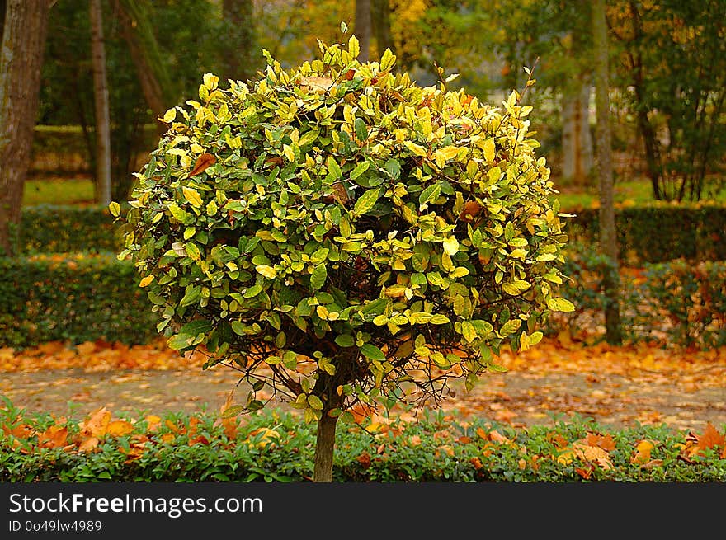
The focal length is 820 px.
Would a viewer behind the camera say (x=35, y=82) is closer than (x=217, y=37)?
Yes

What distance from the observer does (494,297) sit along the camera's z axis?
10.6 ft

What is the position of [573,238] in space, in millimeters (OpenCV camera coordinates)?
(3015, -448, 11719)

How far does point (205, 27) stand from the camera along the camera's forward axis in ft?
50.9

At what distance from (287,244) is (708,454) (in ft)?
7.68

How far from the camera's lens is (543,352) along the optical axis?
7828 mm

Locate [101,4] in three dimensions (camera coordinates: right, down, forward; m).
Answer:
(-4.94, -5.02, 15.49)

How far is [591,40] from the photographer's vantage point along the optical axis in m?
10.1

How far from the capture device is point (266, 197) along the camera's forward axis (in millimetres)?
2902

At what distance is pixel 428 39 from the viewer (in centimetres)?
2070

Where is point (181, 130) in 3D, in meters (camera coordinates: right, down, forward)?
(-0.75, -0.58, 3.41)

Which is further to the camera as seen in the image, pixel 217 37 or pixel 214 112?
pixel 217 37

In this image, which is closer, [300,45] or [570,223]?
[570,223]

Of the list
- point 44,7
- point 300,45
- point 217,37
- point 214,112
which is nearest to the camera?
point 214,112

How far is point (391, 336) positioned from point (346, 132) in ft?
2.61

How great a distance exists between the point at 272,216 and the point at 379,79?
2.46 ft

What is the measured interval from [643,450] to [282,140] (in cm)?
228

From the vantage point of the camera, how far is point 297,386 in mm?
3400

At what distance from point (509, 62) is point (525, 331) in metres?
9.89

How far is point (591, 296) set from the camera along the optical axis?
7.98 meters

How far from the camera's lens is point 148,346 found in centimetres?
790

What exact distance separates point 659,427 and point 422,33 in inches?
684

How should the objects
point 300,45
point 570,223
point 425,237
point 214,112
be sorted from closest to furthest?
point 425,237
point 214,112
point 570,223
point 300,45
